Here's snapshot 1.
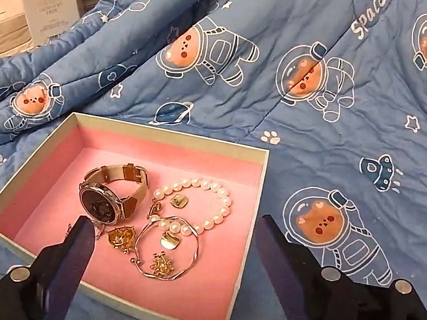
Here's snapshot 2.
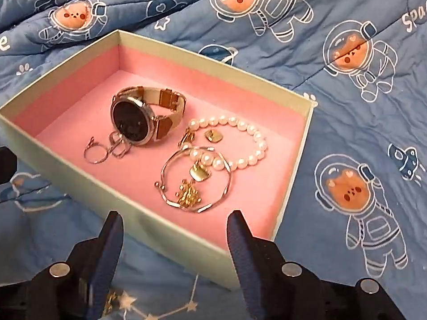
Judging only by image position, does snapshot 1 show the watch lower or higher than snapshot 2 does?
lower
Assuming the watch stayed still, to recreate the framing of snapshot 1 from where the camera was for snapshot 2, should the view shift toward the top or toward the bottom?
toward the top
